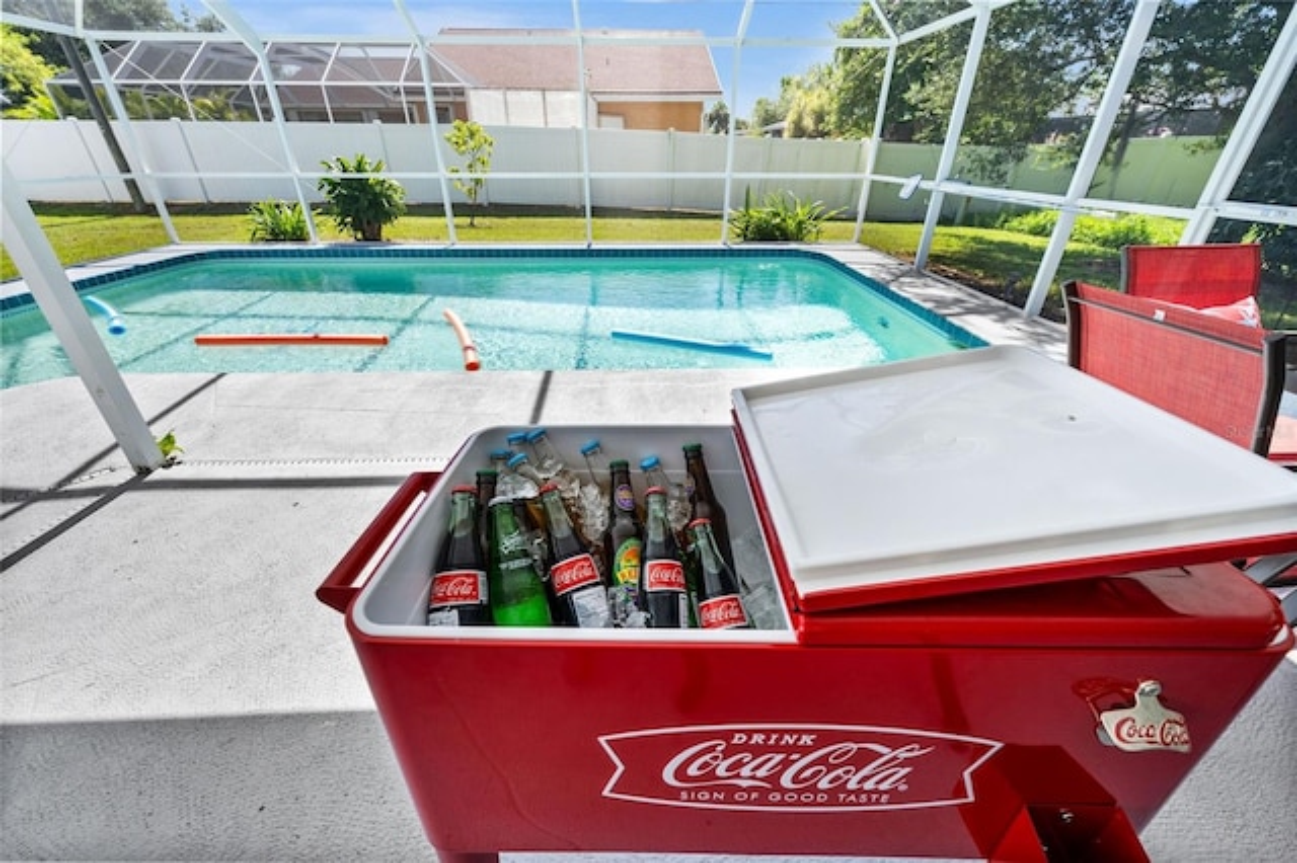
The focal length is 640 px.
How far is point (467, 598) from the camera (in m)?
0.643
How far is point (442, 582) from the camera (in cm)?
64.6
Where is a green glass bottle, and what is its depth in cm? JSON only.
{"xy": [513, 570], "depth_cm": 71.1}
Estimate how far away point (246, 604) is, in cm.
104.9
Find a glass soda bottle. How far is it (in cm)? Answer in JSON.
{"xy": [623, 550], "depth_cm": 71.0}
